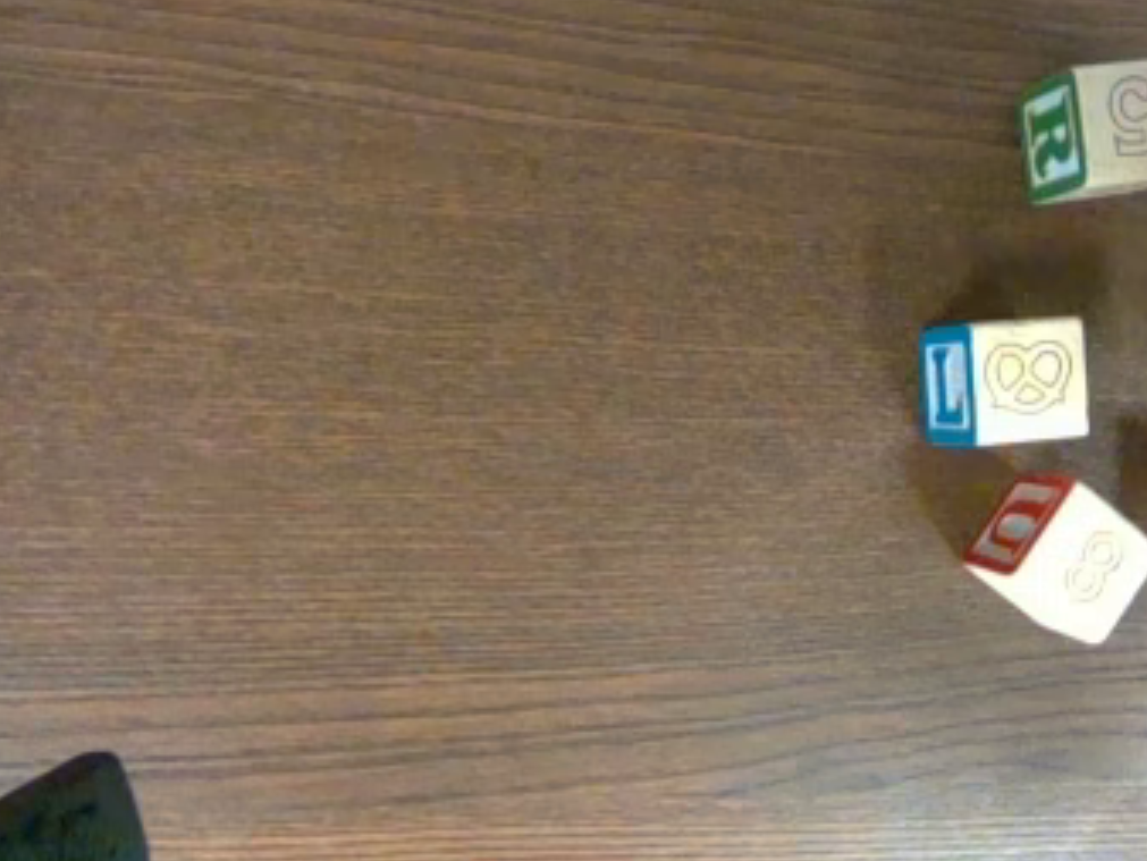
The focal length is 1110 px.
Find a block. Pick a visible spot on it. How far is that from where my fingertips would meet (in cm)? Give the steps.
Where the fingertips would meet: at (679, 808), depth ≈ 9.5 cm
Block: at (1063, 553), depth ≈ 27.4 cm
Forward = object depth - fingertip depth = 27.4 - 9.5 = 17.9 cm
Right of the fingertips ≈ 9.3 cm
Down from the fingertips ≈ 0.0 cm
Straight-line distance = √(forward² + right² + down²) = √(17.9² + 9.3² + 0.0²) = 20.2 cm
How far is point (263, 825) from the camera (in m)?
0.265
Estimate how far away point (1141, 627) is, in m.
0.312
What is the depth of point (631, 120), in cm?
28.1
